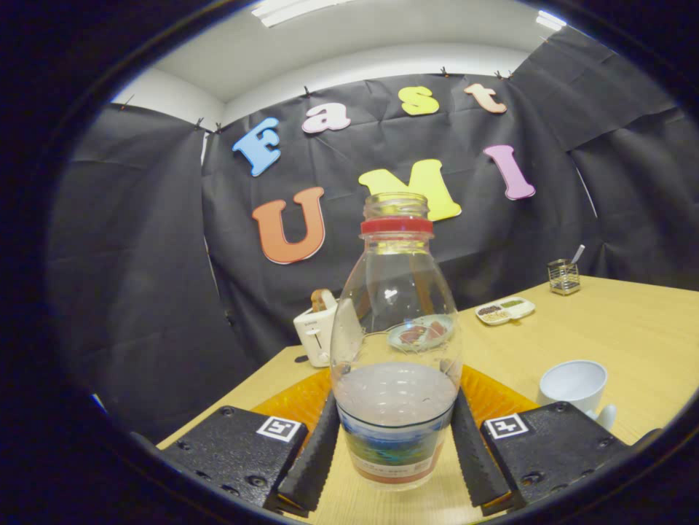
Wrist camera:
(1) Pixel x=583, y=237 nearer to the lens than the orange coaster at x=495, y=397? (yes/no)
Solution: No
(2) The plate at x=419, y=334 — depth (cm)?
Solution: 7.9 cm
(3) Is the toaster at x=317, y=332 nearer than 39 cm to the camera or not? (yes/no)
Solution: No
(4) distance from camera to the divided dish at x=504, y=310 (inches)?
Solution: 21.8 in
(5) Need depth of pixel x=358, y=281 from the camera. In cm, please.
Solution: 9.6 cm
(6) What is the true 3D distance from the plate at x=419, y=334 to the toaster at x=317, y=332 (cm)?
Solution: 52.3 cm
